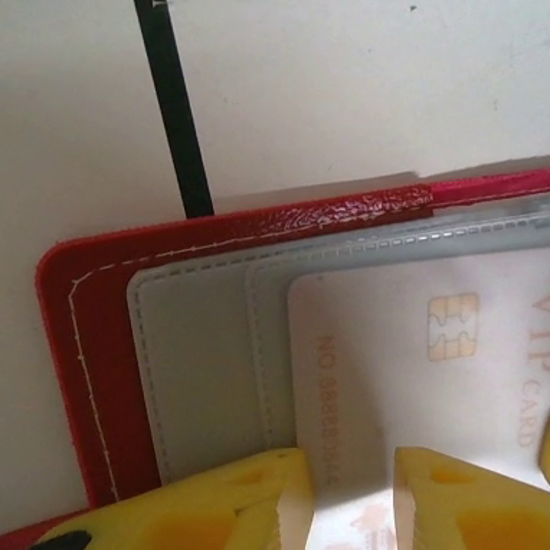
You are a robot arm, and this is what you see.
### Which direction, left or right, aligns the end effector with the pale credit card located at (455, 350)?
right

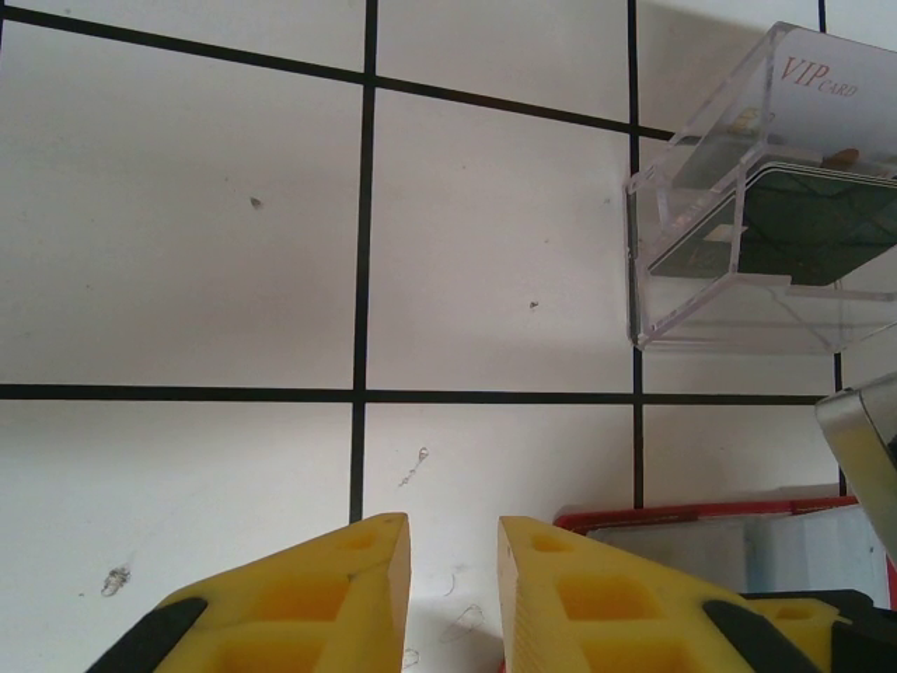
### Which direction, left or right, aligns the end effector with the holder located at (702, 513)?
right

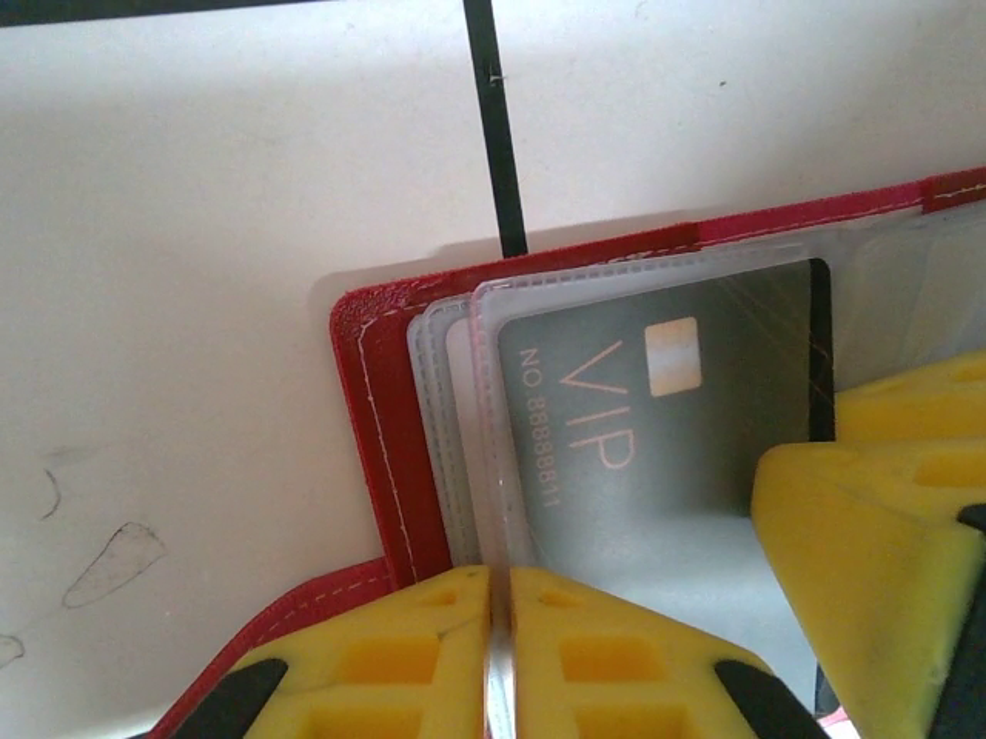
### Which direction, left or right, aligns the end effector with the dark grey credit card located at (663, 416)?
right

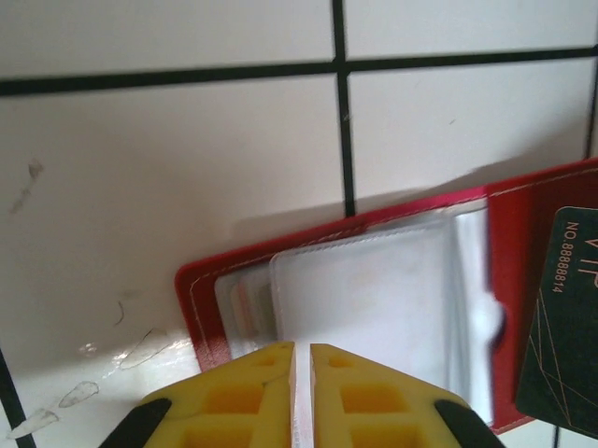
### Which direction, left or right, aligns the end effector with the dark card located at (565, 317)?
right

